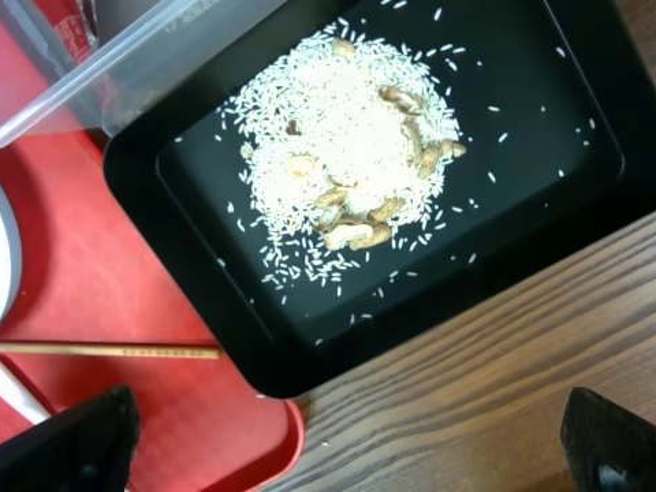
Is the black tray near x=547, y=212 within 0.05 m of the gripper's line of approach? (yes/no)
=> No
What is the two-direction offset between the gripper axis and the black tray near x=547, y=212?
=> 118 mm right and 21 mm down
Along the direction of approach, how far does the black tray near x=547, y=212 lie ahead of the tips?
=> About 179 mm
